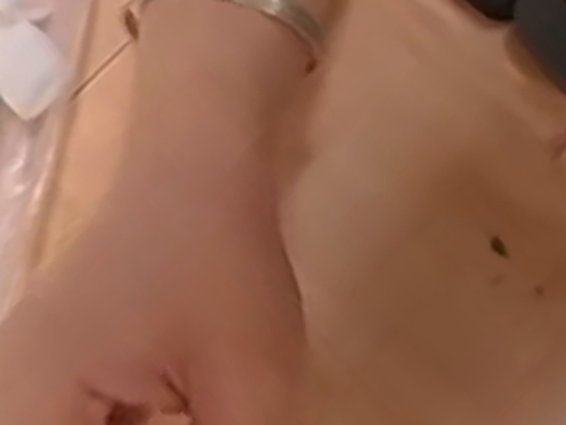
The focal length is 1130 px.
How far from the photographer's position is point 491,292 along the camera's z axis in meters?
0.357

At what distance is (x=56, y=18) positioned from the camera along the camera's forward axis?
40.0 centimetres

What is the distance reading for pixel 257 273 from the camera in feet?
0.859

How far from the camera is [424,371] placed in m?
0.351

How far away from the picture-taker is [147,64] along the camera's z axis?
287 mm

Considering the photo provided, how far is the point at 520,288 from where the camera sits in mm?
356

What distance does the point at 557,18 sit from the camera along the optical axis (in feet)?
1.184

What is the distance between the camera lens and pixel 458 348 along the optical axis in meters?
0.353
